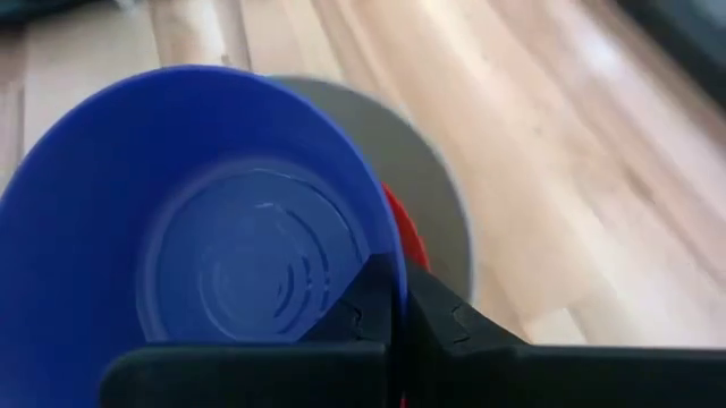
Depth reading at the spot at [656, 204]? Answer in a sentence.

From where the picture was taken, the spot at [656, 204] is about 19.6 cm away.

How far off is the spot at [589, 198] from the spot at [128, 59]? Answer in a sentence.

Measured point to point, the spot at [128, 59] and the spot at [589, 198] are 31.3 cm apart.

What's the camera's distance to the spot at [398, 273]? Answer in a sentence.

Along the camera's viewing axis, the spot at [398, 273] is 8.7 cm out.

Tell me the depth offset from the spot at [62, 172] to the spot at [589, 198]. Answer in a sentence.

The additional distance from the camera to the spot at [589, 198], beyond the spot at [62, 172], is 8.5 cm.

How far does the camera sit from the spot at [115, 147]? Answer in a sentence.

The camera is separated from the spot at [115, 147] by 12.0 cm.

